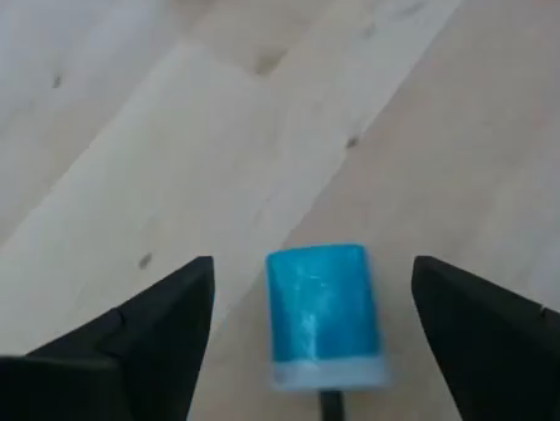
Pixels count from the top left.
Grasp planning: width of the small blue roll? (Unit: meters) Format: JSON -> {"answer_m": 0.027}
